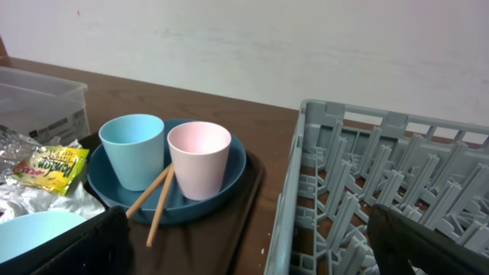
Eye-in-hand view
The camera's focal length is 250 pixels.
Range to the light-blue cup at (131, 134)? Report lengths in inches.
13.1in

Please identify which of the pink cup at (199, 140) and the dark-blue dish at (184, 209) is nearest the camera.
the dark-blue dish

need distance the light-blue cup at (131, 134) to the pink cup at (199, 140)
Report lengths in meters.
0.093m

